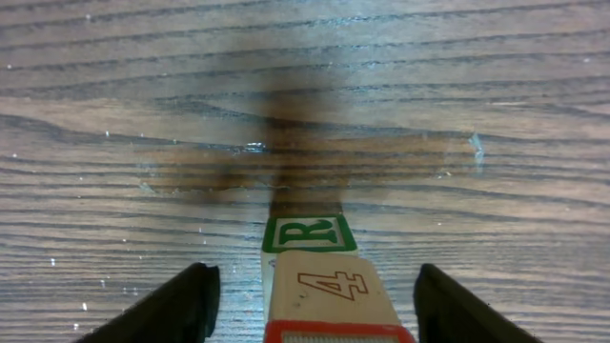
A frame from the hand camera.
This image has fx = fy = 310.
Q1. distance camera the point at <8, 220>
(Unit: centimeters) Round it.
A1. The camera is 12 cm from the point at <8, 220>.

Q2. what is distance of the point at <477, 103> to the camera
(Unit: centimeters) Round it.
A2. About 11 cm.

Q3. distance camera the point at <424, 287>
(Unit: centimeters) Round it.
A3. The camera is 9 cm from the point at <424, 287>.

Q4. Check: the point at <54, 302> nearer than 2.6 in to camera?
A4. No

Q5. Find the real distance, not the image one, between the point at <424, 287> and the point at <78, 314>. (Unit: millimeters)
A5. It's about 139 mm.

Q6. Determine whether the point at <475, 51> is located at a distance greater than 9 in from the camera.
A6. No

